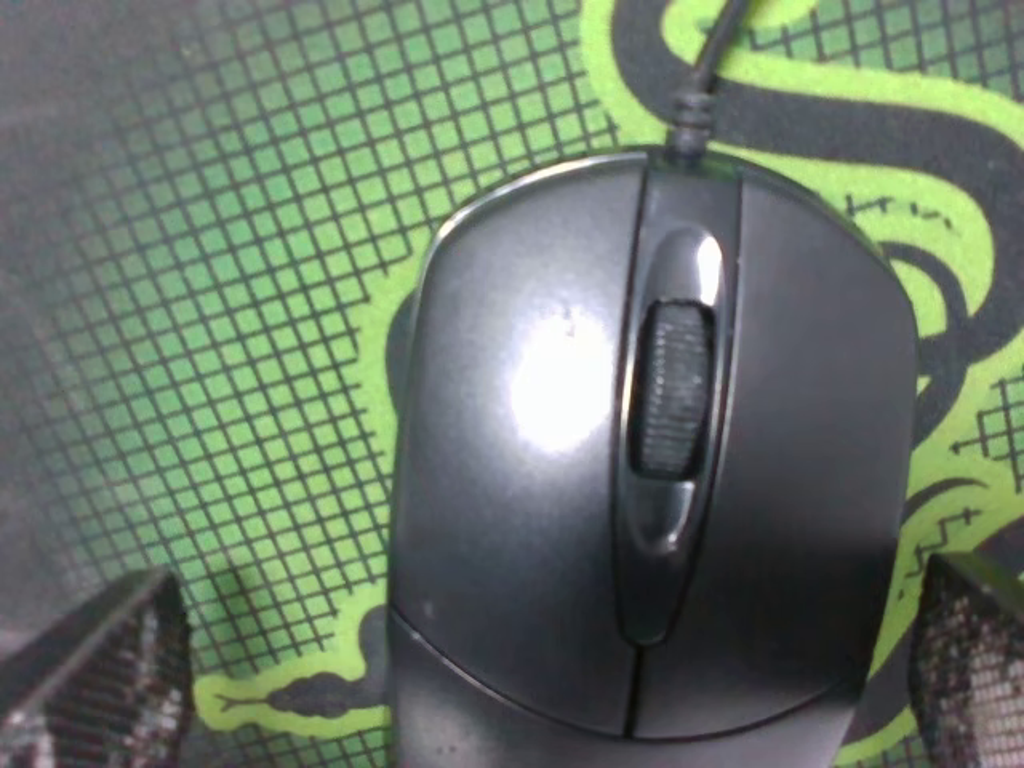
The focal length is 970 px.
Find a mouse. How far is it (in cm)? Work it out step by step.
Location: (660, 388)
Edge pixels: (398, 454), (908, 466)
Apparent size = sqrt((908 - 398)^2 + (466 - 454)^2) = 510 px
Actual size ≈ 5.7 cm
Depth = focal length * actual size / apparent size = 970 * 5.7 / 510 = 10.8 cm
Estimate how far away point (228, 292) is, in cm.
12.7
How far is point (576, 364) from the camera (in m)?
0.105
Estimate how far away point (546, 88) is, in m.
0.118
